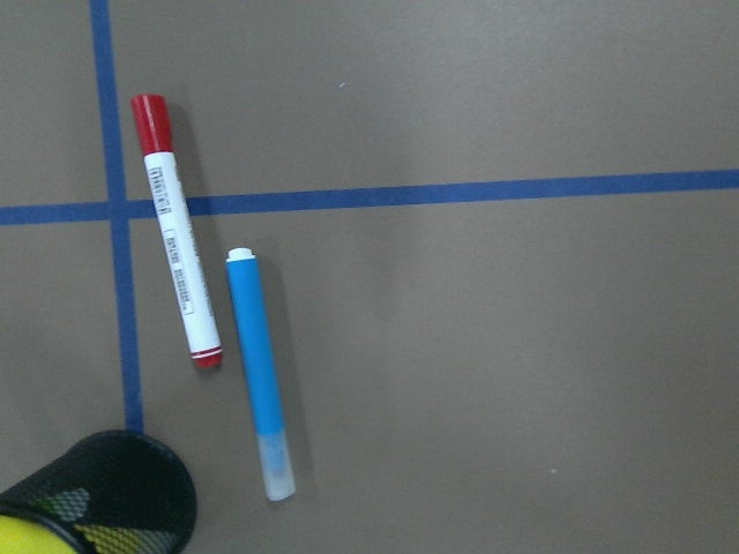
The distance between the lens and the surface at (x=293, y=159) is 11.1 inches.
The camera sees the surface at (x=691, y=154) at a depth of 10.9 inches.
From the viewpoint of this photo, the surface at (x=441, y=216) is 11.1 inches away.
